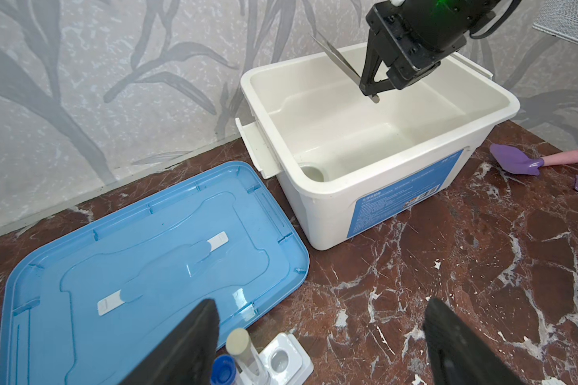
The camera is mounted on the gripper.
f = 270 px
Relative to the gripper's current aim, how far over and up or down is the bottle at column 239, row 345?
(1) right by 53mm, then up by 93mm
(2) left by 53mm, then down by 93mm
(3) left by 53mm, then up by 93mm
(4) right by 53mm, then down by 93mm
(2)

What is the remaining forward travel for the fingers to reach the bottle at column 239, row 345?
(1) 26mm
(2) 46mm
(2)

